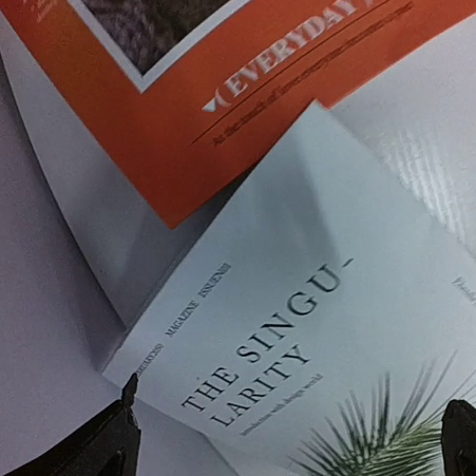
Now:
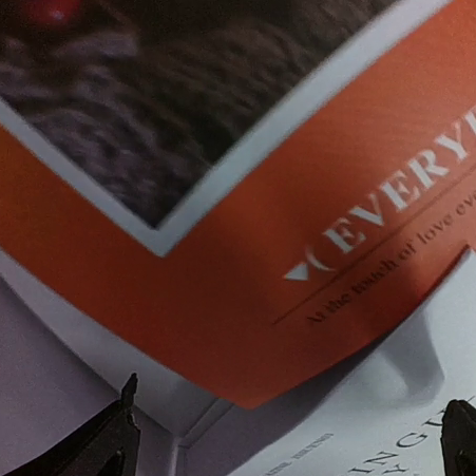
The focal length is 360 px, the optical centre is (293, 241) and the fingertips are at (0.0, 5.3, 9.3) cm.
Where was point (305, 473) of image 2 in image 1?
[211, 327]
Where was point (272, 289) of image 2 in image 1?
[195, 117]
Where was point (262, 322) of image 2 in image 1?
[187, 141]
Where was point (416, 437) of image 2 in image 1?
[305, 301]
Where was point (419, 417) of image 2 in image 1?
[302, 269]
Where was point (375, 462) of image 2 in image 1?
[272, 331]
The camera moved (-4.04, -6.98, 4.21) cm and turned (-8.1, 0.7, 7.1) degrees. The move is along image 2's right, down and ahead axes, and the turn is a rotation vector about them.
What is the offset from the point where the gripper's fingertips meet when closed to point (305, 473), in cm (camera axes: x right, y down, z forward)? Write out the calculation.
In image 1: (211, 327)
Lens distortion: too large to triangulate
Depth ≈ 12.0 cm
Right of the camera ≈ 0.5 cm
Down from the camera ≈ 9.0 cm
Offset = (right, down, depth) − fingertips = (0.5, 9.0, 12.0) − (0.0, 5.3, 9.3) = (0.5, 3.7, 2.7) cm
Is that point where the fingertips would close? no
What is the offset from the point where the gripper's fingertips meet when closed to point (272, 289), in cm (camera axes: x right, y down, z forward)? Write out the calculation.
In image 1: (195, 117)
Lens distortion: large, but it mostly cancels out here
Corrected for the turn = (195, 117) rotated by (8.1, -0.7, -7.1) degrees = (165, 71)
Disparity in y = 71 − 289 = -218 px
Pixels from centre = 71 − 241 = -170 px
Depth = (focal length × move down − pixels from centre × move ahead) ÷ disparity = (360 × (-6.98) − (-170) × 4.21) ÷ (-218) = (-2512.8 − (-715.7)) ÷ (-218) = -1797.1 ÷ (-218) = 8.2 cm
Right of the camera = (x − centre x) × depth ÷ focal length = (272 − 293) × 8.2 ÷ 360 = -0.5 cm
Down from the camera = (y − centre y) × depth ÷ focal length = (289 − 241) × 8.2 ÷ 360 = 1.1 cm
Offset = (right, down, depth) − fingertips = (-0.5, 1.1, 8.2) − (0.0, 5.3, 9.3) = (-0.5, -4.2, -1.1) cm
Is that point where the fingertips would close? no
